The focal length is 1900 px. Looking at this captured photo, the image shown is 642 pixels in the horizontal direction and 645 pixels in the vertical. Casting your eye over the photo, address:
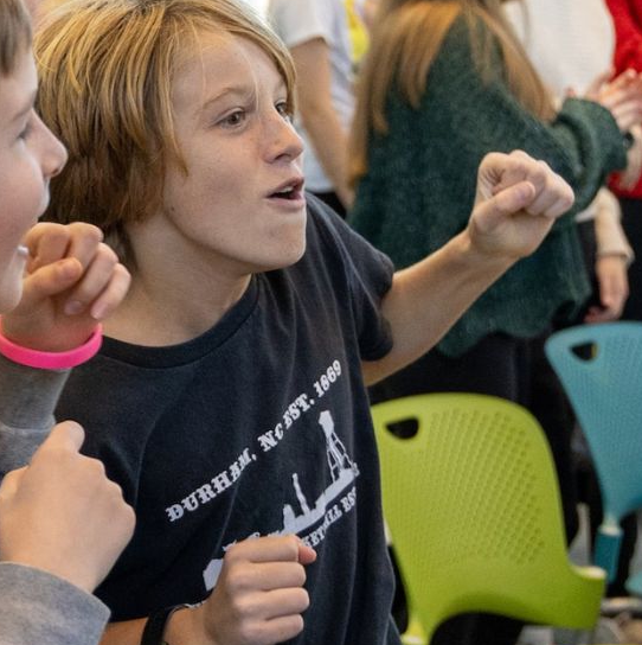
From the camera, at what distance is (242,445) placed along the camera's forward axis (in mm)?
1520

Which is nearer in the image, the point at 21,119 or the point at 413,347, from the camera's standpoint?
the point at 21,119

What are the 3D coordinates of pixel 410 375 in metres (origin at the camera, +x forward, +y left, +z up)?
(3.65, -0.17, -0.10)

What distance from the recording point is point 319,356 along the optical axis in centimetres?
162

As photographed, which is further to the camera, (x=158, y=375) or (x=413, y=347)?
(x=413, y=347)

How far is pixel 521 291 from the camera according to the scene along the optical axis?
11.8ft

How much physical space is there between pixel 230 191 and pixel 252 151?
0.04 meters

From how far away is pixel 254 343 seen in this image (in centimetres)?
156

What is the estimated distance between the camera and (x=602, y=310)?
4290 mm

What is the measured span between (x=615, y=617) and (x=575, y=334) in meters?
0.76

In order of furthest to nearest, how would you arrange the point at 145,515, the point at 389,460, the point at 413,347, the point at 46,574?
the point at 389,460 > the point at 413,347 > the point at 145,515 > the point at 46,574

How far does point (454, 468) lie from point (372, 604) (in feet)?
4.21

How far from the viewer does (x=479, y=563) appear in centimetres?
290

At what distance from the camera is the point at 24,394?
1.37 meters

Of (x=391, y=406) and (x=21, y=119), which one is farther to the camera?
(x=391, y=406)

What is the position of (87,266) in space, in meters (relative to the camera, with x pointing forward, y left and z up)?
(1.31, 0.16, 0.04)

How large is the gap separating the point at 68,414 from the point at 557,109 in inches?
89.7

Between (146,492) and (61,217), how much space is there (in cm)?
26

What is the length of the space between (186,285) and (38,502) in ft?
1.43

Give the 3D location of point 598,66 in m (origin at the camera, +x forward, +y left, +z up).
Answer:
(4.17, -0.61, 0.56)

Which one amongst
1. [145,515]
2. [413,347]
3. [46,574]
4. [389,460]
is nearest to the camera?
[46,574]

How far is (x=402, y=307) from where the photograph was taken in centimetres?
176

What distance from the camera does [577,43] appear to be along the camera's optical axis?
13.6 ft
